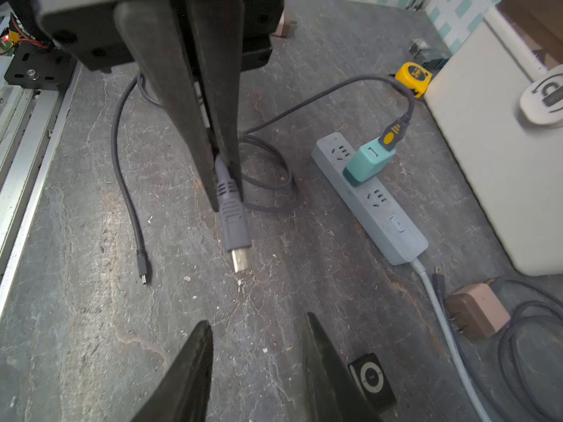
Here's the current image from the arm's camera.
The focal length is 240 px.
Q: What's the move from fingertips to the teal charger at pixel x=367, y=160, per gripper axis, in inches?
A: Right 5 inches / up 1 inch / forward 7 inches
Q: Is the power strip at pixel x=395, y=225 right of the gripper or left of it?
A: Right
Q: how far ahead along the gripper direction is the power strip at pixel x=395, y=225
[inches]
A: 7 inches
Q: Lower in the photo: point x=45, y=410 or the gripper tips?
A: Point x=45, y=410
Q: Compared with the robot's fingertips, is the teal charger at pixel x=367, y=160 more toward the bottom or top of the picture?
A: Top
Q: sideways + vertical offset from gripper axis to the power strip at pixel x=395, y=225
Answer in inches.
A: Right 7 inches / down 2 inches
